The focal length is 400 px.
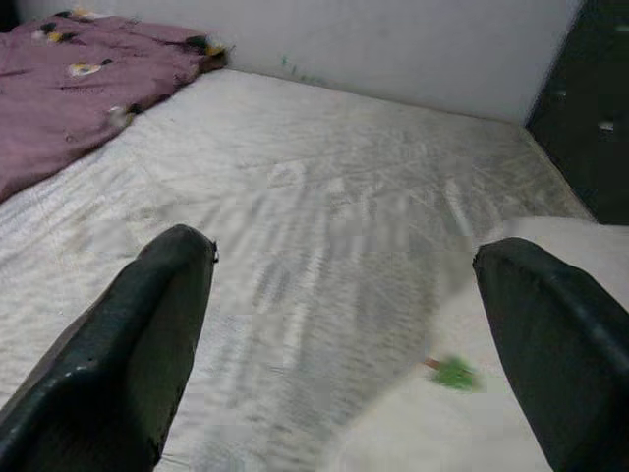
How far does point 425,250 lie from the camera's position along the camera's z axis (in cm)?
71.4

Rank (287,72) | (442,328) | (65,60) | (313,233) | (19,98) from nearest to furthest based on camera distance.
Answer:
(442,328) < (313,233) < (19,98) < (65,60) < (287,72)

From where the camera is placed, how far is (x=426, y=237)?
74.8cm

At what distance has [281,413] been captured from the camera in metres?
0.437

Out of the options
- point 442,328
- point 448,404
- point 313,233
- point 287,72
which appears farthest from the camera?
point 287,72

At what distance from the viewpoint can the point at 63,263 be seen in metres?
0.564

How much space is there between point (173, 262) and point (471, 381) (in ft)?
1.112

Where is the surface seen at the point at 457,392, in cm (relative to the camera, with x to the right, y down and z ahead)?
(12.3, 13.6, 34.2)

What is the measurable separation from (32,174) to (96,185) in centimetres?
10.2

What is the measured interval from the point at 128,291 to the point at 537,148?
1.297 meters

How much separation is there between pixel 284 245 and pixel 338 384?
0.262 meters

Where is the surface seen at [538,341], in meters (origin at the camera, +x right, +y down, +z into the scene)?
(0.043, 0.021, 0.077)

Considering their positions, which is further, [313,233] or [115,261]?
[313,233]

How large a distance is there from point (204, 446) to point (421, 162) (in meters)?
0.798

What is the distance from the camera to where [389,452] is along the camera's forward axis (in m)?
0.326

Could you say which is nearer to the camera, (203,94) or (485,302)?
(485,302)

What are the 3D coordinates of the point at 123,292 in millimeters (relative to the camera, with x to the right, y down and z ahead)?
(-31, 10, 66)

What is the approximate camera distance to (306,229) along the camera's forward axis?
0.712 m

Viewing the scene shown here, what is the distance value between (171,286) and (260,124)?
1.011 metres

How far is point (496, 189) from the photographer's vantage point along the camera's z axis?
93.6 centimetres

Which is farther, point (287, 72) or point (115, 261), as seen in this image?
point (287, 72)

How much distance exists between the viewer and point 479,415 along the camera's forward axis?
320 millimetres

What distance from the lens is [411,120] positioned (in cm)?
121.5
